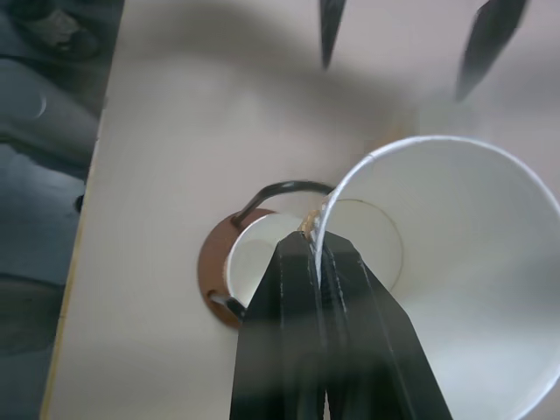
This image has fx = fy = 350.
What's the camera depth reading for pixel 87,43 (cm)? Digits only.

93.4

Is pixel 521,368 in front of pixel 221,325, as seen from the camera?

Yes

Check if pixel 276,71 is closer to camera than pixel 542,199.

No

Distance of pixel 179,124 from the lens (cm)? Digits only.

31.6

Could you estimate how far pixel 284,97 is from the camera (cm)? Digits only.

34.6

